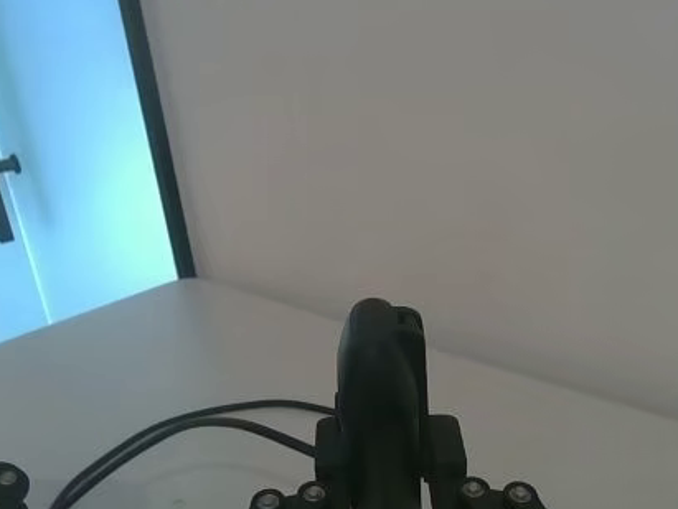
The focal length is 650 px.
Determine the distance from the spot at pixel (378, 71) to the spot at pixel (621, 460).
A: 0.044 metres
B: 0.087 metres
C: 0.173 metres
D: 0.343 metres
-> D: 0.343 metres
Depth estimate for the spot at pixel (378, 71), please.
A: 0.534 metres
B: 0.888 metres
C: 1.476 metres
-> A: 0.534 metres
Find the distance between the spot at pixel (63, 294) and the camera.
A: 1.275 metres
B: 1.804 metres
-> A: 1.275 metres
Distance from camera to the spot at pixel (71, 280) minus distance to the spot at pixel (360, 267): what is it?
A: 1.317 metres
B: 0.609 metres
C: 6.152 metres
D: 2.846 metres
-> B: 0.609 metres
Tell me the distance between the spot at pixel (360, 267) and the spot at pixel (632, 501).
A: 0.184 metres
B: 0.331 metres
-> B: 0.331 metres
